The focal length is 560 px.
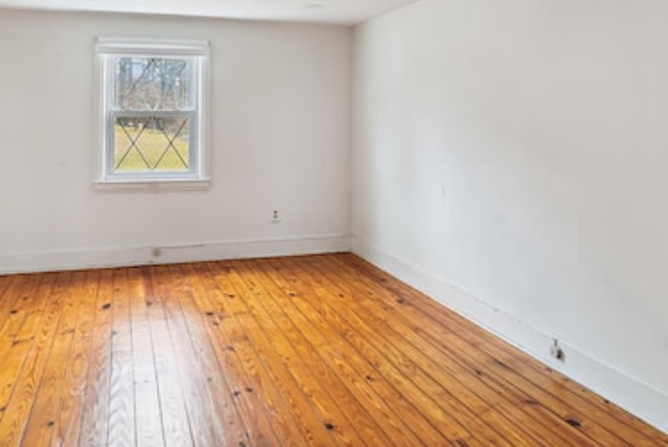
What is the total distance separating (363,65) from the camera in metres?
5.46

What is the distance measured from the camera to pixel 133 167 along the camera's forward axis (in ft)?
17.2

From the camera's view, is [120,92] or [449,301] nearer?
[449,301]

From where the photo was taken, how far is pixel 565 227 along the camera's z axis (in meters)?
3.17

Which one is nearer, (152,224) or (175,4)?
(175,4)

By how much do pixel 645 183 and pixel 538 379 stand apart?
1.19m

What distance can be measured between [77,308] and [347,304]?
2.00 m

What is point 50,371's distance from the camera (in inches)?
121

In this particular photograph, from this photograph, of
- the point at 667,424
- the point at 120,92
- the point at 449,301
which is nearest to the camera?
the point at 667,424

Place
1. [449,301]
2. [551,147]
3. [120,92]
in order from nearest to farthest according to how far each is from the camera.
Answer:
[551,147] → [449,301] → [120,92]

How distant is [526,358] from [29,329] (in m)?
3.13

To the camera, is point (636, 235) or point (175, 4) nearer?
point (636, 235)

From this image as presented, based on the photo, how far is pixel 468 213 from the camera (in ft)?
13.2

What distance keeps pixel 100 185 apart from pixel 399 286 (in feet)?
9.43

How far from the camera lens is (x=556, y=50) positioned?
3.12m

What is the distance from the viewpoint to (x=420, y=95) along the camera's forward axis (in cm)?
451

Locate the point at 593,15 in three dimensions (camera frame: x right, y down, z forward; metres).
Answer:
(1.33, -1.08, 2.86)

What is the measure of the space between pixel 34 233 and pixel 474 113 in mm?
3944

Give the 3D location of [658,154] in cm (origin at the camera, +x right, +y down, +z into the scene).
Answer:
(146, -32, 260)

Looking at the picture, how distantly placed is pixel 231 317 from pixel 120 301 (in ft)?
3.12

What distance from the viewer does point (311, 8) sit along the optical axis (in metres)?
4.60

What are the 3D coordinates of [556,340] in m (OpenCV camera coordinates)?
(1.23, 0.64, 3.30)

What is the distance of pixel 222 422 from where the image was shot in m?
2.63
